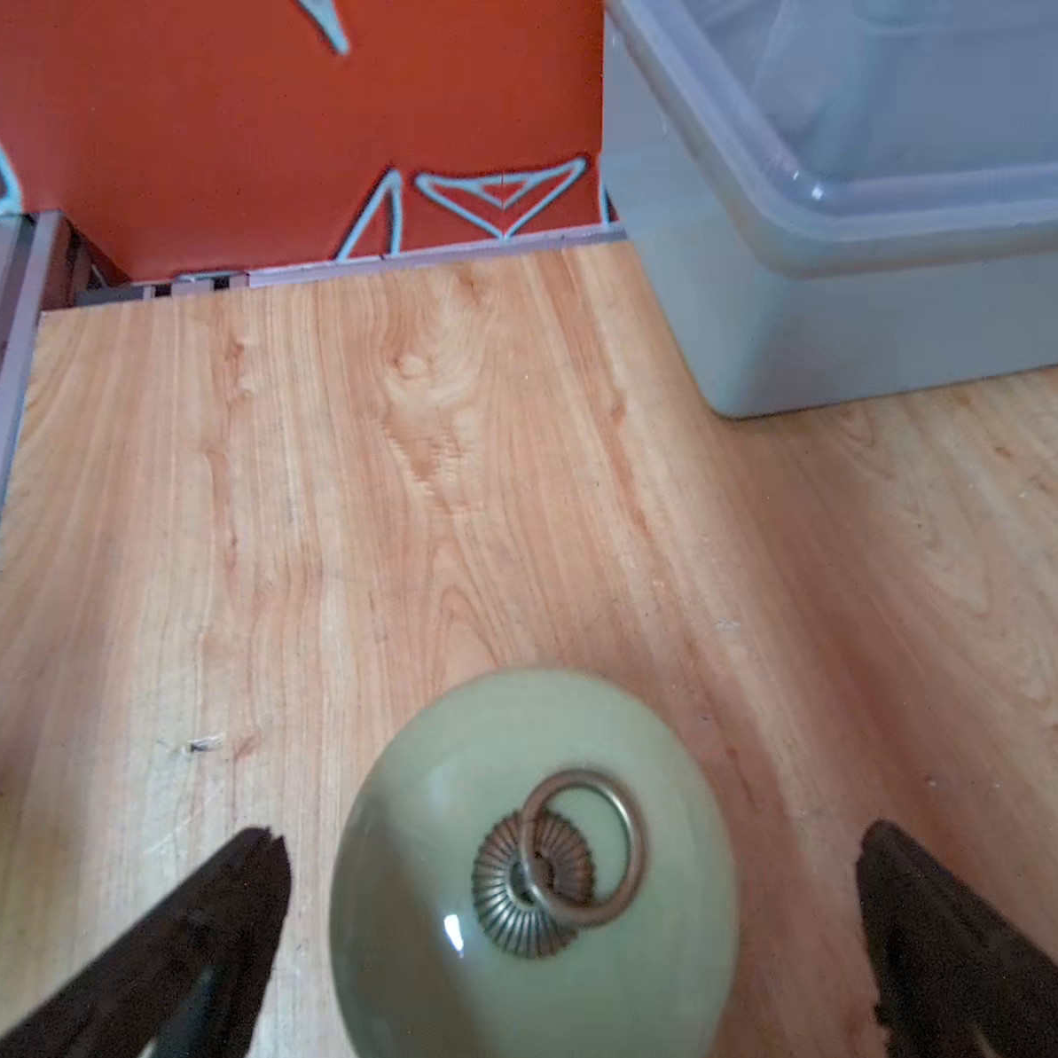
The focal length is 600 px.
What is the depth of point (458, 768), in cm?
11.4
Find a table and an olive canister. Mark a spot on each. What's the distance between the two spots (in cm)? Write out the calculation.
Table: at (470, 462), depth ≈ 26.5 cm
Olive canister: at (414, 830), depth ≈ 10.9 cm
Gap across the image ≈ 7.8 cm
Depth gap = 26.5 − 10.9 = 15.6 cm
Total distance = √(gap across the image² + depth gap²) = √(7.8² + 15.6²) = 17.4 cm
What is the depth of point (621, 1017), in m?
0.10
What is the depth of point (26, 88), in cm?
28.2
